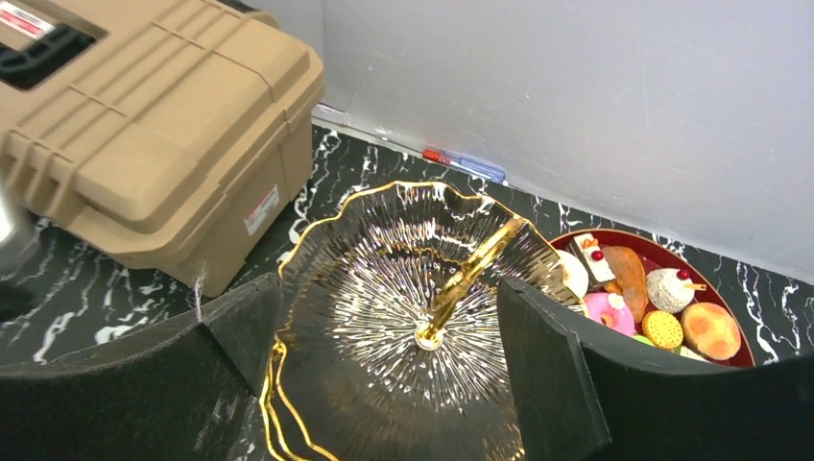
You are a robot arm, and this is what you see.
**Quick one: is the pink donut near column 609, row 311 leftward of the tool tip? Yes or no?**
No

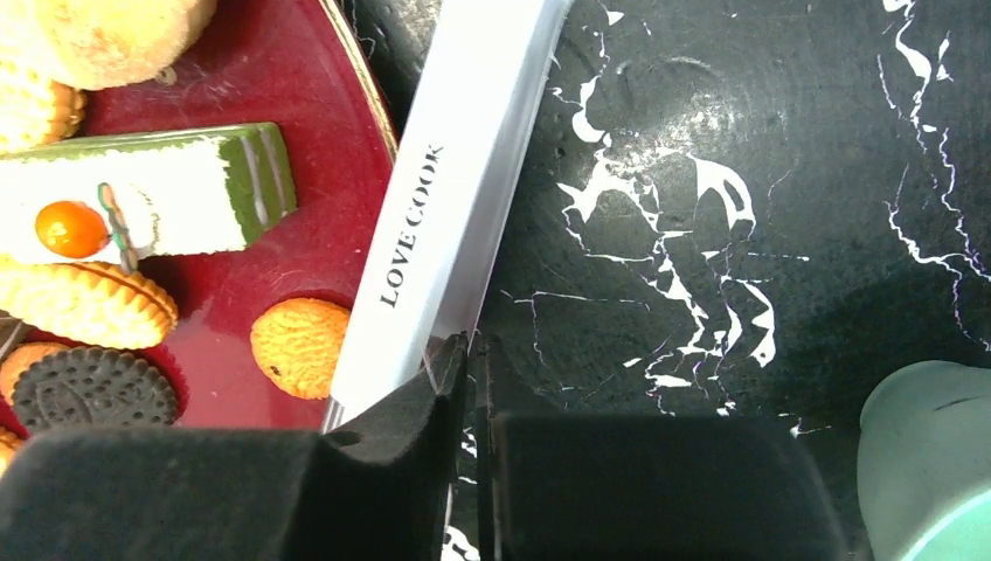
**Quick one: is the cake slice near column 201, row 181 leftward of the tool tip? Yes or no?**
Yes

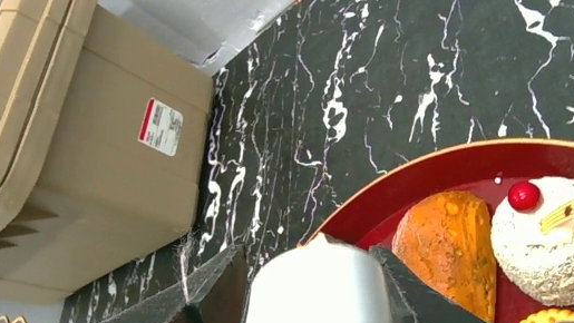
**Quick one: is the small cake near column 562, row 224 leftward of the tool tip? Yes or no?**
No

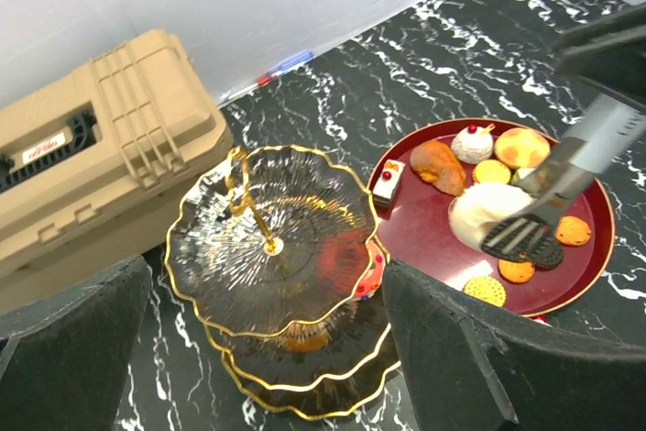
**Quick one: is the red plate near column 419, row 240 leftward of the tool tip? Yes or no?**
No

